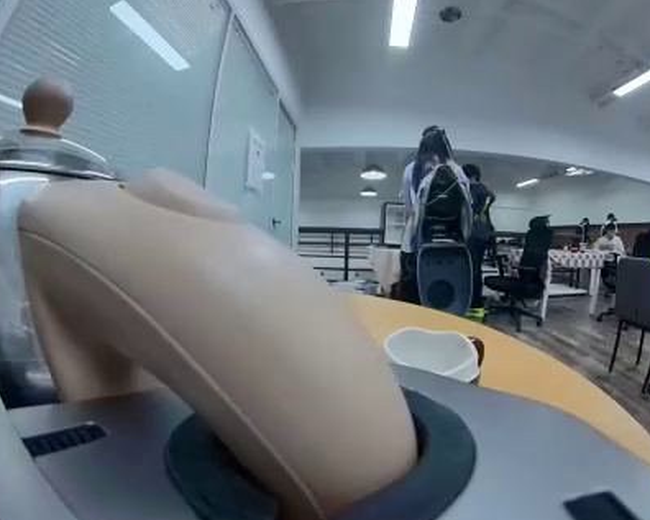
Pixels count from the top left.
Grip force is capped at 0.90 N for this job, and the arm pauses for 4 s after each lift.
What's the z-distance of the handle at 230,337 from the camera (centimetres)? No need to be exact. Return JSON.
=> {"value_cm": 7}
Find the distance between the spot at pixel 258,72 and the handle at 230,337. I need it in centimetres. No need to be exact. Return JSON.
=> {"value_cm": 230}
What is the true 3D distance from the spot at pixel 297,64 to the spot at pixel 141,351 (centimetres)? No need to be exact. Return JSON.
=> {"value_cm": 363}
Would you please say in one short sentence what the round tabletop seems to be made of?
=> The tabletop seems to be made of wood.
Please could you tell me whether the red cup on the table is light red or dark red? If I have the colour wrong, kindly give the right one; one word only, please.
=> White
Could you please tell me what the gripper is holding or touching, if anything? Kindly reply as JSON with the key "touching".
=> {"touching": "thick, curved beige handle"}
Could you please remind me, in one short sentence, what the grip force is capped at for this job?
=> The grip force is capped at 0.90 N.
